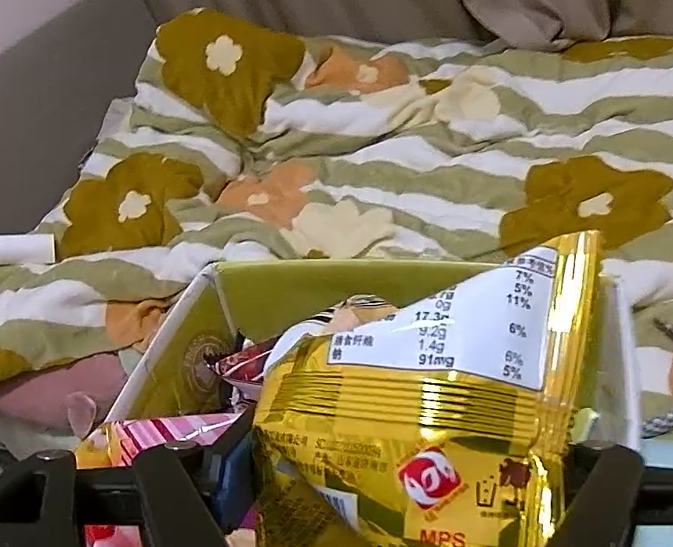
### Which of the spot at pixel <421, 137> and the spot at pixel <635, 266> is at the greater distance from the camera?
It would be the spot at pixel <421, 137>.

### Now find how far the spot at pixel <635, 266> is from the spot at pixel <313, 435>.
It's about 614 mm.

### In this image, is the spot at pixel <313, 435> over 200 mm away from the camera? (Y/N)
N

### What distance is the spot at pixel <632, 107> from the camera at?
About 848 mm from the camera.

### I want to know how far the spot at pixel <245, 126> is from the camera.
Looks like 1095 mm.

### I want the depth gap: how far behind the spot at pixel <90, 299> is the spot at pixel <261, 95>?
287 mm more distance.

